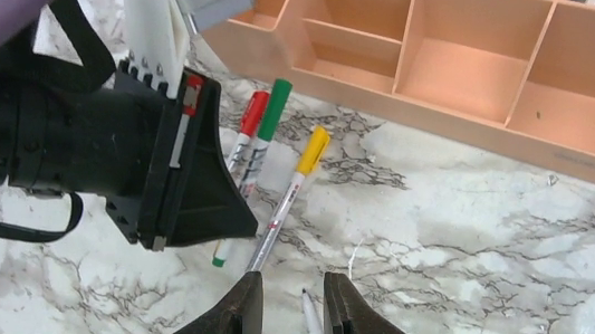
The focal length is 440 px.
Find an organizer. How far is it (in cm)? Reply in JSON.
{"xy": [550, 82], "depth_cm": 31.7}
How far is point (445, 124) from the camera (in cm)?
31.5
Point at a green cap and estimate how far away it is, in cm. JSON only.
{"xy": [282, 87], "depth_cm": 28.4}
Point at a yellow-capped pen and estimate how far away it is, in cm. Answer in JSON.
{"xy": [319, 140], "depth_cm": 35.1}
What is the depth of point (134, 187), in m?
0.23
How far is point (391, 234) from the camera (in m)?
0.33
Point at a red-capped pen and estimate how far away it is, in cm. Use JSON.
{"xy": [250, 110], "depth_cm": 37.1}
